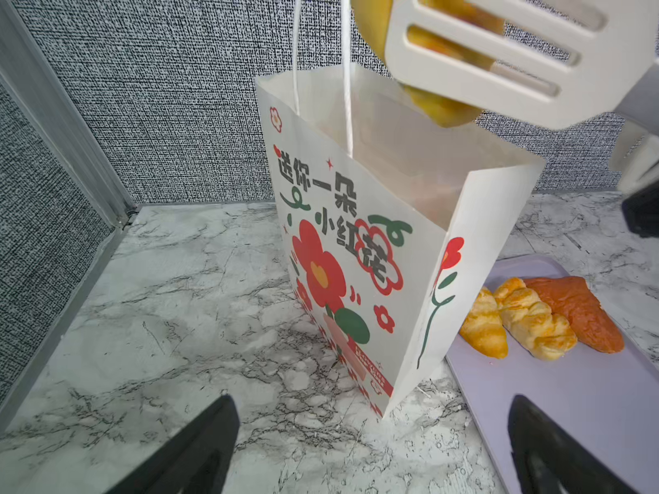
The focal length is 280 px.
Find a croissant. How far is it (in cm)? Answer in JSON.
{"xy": [543, 332], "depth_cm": 35.7}
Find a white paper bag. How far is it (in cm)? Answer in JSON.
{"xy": [397, 218], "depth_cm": 14.2}
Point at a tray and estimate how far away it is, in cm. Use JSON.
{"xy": [609, 397], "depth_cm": 34.4}
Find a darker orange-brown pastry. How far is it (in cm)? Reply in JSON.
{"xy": [565, 294], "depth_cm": 39.2}
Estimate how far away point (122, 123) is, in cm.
45.2
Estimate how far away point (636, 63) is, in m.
0.09
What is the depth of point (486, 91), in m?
0.11
